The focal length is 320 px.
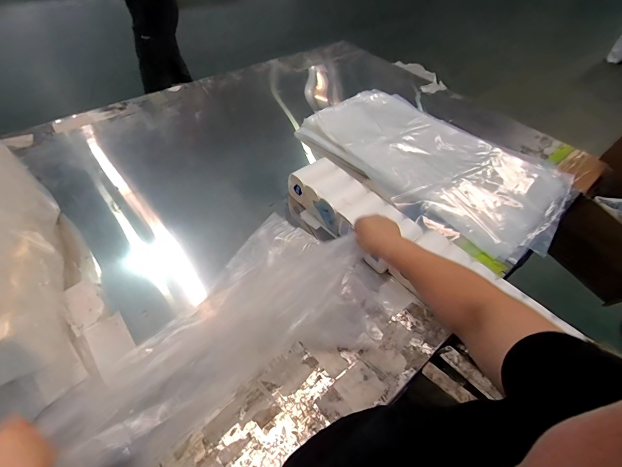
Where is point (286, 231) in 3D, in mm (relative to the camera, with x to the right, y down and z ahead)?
(-67, -5, 865)

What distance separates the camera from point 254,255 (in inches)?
29.73

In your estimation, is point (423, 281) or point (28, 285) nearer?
point (423, 281)

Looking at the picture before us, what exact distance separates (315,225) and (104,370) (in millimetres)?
587

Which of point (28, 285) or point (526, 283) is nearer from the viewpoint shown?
point (28, 285)

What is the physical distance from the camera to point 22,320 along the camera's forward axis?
58.6 centimetres

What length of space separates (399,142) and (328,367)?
2.683 feet

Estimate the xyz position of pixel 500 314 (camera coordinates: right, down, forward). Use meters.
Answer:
(0.245, 0.105, 0.412)

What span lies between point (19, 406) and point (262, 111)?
1085 millimetres

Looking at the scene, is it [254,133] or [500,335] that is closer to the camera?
[500,335]

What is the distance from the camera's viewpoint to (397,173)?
99.5cm

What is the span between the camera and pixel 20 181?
0.71 metres

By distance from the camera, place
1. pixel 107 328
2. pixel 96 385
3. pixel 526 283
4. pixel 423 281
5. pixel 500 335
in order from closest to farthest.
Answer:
pixel 500 335 → pixel 423 281 → pixel 96 385 → pixel 107 328 → pixel 526 283

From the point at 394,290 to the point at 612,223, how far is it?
2.740ft

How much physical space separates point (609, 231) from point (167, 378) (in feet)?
4.37

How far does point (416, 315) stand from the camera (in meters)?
0.74

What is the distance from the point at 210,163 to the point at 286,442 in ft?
2.89

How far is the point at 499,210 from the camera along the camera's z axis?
3.133 feet

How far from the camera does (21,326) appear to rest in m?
0.58

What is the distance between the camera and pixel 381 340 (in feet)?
2.28

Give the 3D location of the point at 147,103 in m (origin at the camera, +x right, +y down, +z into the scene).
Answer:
(-0.637, -0.508, 1.242)

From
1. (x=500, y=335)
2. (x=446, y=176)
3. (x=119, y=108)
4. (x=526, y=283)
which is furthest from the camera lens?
(x=526, y=283)

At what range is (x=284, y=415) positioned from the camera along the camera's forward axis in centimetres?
59.4
